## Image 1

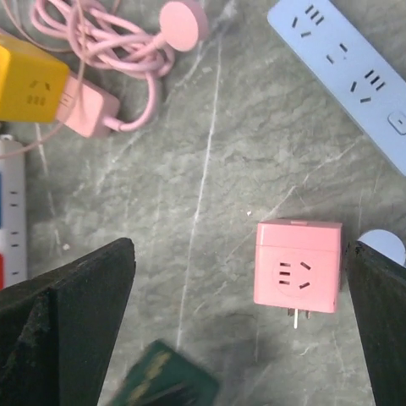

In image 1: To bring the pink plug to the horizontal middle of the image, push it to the left.
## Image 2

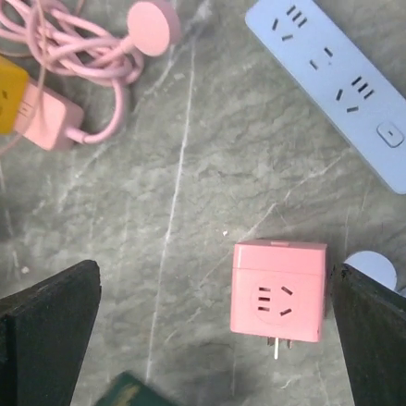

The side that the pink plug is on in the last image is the right.
